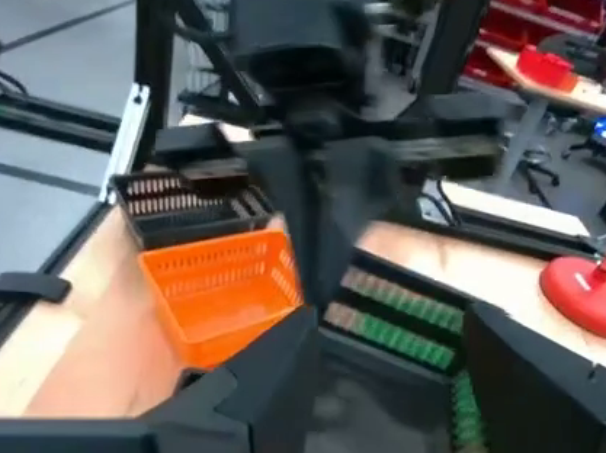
Relative to the gripper, the orange basket at (223, 283) is on the left.
Counting only the direction the gripper points, the orange basket at (223, 283) is ahead of the jaw tips by 343 millimeters.
